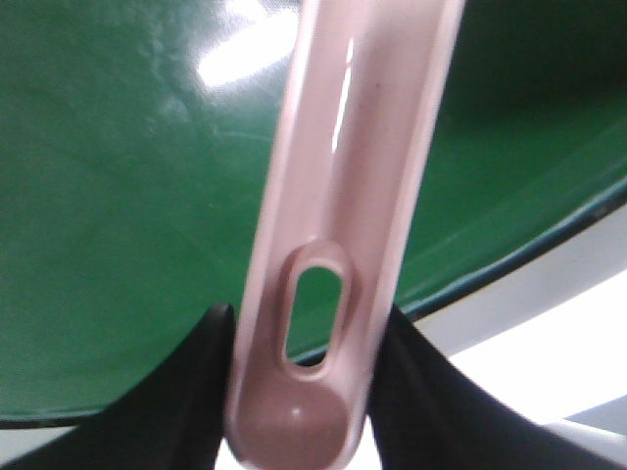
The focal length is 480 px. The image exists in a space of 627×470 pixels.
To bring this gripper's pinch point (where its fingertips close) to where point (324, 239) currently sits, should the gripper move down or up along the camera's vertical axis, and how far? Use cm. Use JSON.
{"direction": "up", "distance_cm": 2.4}

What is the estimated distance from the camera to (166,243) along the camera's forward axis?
0.878ft

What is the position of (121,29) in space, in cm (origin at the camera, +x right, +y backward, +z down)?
(-7.7, -21.0, -7.9)

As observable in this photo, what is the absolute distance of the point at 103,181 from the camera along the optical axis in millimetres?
254

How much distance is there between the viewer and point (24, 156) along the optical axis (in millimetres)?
255

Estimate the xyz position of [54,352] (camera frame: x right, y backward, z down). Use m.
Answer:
(-0.173, -0.342, 0.098)

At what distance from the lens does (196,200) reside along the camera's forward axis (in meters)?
0.25

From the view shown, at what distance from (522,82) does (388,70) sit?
10.9 centimetres

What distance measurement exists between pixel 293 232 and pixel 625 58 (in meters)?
0.15

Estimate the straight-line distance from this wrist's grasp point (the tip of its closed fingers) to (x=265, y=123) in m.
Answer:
0.12

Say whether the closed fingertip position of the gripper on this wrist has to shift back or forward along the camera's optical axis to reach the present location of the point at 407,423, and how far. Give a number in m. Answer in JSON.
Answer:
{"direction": "back", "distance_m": 0.036}

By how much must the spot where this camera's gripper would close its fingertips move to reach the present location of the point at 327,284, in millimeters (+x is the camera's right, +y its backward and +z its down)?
(13, -129, 7)

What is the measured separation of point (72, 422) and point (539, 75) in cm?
40.4

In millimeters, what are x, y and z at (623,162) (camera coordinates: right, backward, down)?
(129, -196, -21)

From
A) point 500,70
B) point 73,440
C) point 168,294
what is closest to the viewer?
point 73,440

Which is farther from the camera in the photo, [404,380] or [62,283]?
[62,283]

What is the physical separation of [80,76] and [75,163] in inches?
1.87

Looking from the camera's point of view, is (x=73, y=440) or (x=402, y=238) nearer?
(x=73, y=440)

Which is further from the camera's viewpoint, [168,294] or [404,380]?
[168,294]

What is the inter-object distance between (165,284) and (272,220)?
19.5 centimetres

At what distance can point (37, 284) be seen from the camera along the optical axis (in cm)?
30.7

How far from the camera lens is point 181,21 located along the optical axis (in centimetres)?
20.3

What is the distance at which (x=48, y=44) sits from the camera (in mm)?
220

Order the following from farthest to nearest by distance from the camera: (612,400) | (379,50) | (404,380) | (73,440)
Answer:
1. (612,400)
2. (379,50)
3. (404,380)
4. (73,440)

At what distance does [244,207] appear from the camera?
0.24m

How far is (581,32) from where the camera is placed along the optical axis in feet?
0.59

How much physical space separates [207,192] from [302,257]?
5.60 inches
